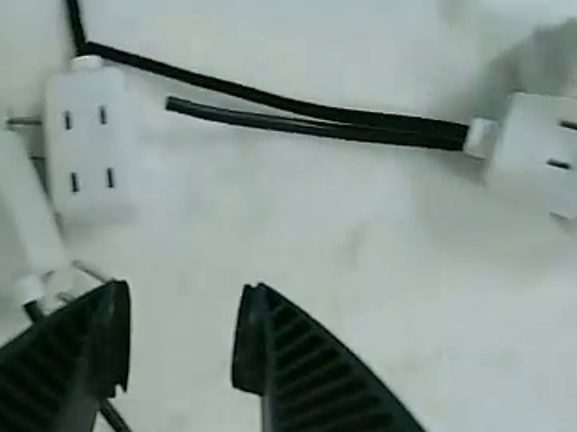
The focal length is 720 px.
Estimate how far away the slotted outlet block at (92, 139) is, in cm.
23.2
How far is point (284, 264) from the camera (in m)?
0.240
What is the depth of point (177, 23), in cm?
25.6
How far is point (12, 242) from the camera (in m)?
0.227
